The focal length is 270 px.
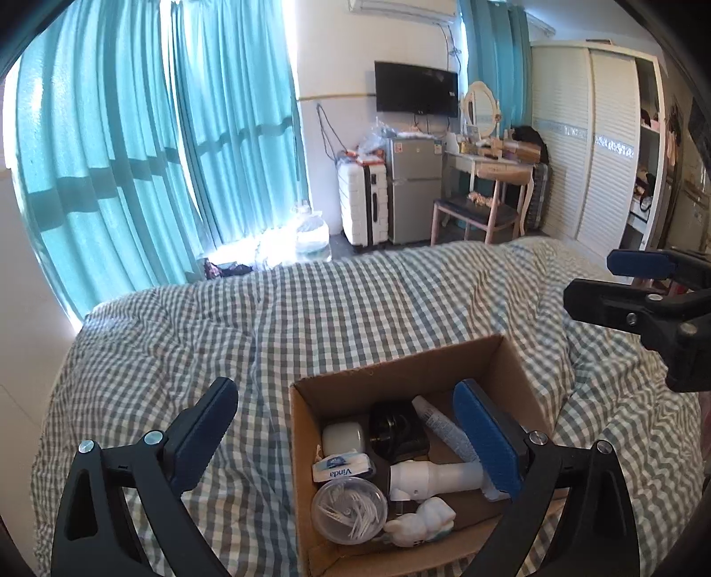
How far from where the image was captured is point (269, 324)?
0.425 metres

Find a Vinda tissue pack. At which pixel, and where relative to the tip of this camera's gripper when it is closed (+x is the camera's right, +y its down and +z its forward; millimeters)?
(340,468), offset (-4, 107, 75)

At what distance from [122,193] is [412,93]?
202.4 centimetres

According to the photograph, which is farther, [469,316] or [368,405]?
[469,316]

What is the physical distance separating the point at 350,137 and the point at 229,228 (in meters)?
1.228

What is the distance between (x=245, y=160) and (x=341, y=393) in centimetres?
211.0

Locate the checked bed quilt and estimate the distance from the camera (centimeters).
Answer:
(222,337), 42.6 centimeters

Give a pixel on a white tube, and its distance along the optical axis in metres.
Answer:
(437, 422), 0.272 metres

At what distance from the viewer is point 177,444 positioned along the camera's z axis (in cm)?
6.3

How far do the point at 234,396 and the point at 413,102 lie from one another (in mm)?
2278

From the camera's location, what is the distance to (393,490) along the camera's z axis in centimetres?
21.4

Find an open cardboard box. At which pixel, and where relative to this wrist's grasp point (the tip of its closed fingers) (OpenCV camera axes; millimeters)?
(400, 369), offset (52, 27, 119)

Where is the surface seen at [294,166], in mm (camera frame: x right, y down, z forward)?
(-397, -1096, 1956)

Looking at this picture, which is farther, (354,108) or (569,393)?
(354,108)

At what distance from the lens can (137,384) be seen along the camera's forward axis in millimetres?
306

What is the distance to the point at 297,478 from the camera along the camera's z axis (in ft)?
0.579

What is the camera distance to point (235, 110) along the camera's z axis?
1.548 meters

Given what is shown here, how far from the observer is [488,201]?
1437 mm

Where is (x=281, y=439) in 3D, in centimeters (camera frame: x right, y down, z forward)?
(-7.4, 15.8, 28.5)

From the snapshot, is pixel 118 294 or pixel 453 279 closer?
pixel 453 279

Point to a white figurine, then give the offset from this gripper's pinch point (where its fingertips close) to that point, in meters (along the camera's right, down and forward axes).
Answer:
(422,524), offset (0.071, 0.167, 0.052)

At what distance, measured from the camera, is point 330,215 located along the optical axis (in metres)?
2.169

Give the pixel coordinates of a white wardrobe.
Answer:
(591, 142)
